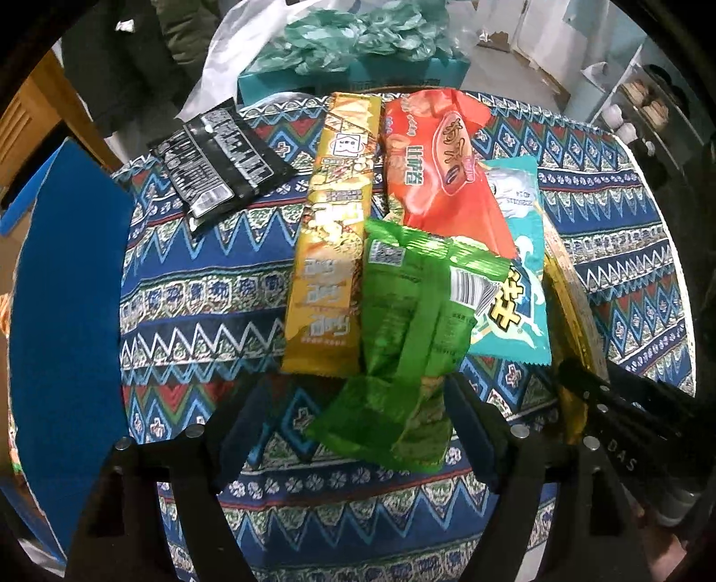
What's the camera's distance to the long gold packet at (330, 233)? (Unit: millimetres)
Roughly 152 mm.
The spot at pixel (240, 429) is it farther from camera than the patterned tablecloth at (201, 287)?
Nope.
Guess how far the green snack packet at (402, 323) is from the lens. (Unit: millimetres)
Roughly 114 mm from the viewpoint.
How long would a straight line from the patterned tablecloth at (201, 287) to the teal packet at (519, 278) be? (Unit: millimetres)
About 203 mm, straight-line.
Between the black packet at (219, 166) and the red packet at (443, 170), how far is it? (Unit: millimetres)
156 mm
